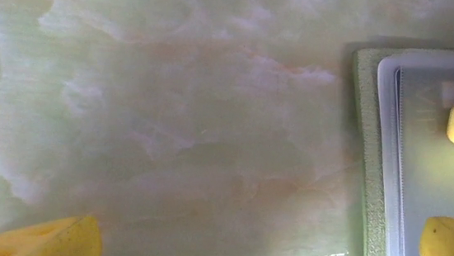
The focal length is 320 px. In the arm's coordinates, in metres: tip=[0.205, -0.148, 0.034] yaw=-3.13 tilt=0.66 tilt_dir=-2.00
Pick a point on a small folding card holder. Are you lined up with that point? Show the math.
Small folding card holder: pixel (420, 195)
Where the gripper would land if lowered straight down: (238, 197)
Error right in the image ≈ 0.083 m
Error up in the image ≈ -0.003 m
Image right, in the arm's axes = (cos(yaw), sin(yaw)) = (cos(-3.13), sin(-3.13)) = (-1.000, -0.012)
Image up, in the arm's axes = (-sin(yaw), cos(yaw)) = (0.012, -1.000)
Move = error right × image right + error up × image up = 0.083 × (-1.000, -0.012) + (-0.003) × (0.012, -1.000) = (-0.083, 0.002) m
Target = tip + move = (0.205, -0.148) + (-0.083, 0.002) = (0.122, -0.146) m
Distance to move = √((-0.083)² + 0.002²) = 0.083 m
Lined up (within 0.02 m)? 0.083 ≥ 0.02, so no
